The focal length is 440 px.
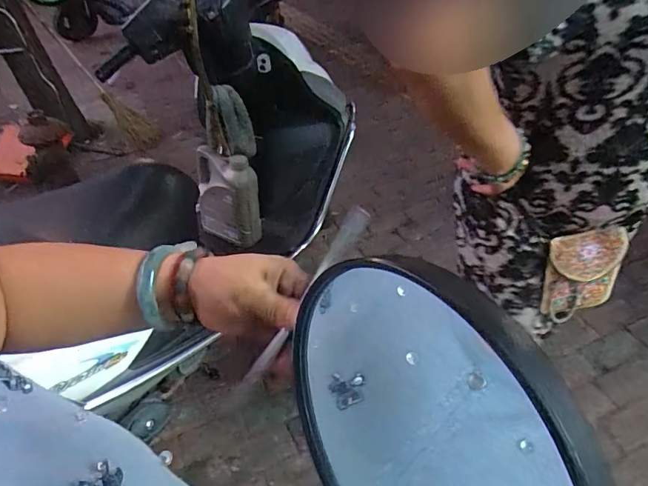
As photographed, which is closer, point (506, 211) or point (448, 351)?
point (448, 351)

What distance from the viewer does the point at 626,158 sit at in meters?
0.630

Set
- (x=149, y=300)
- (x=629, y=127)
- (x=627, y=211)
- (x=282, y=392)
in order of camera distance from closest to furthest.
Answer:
1. (x=149, y=300)
2. (x=629, y=127)
3. (x=627, y=211)
4. (x=282, y=392)

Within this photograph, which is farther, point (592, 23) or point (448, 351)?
point (592, 23)

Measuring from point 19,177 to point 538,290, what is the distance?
2593mm

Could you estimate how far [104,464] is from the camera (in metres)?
0.211

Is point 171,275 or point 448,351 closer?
point 448,351

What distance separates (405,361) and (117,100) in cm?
280.0

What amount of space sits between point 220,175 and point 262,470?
86.8cm

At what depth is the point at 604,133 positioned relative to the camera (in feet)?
1.989

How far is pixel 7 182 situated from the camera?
237.4 centimetres

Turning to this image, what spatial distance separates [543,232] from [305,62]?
2.796 ft

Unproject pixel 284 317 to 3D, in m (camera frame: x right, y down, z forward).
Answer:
(-0.029, 0.053, 0.313)

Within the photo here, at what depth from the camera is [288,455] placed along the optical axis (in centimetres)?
128.0

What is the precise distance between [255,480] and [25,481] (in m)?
1.224

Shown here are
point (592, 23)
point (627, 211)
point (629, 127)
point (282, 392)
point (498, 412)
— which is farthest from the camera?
point (282, 392)

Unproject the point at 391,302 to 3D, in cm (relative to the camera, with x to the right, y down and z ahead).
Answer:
(4.0, 3.6, 26.8)

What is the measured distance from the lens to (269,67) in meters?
1.173

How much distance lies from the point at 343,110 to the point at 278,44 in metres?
0.308

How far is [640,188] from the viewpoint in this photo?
25.94 inches

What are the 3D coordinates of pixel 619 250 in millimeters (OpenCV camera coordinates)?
(492, 13, 764)

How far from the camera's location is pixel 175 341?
0.988 metres

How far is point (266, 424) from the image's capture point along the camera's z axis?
1.338 m
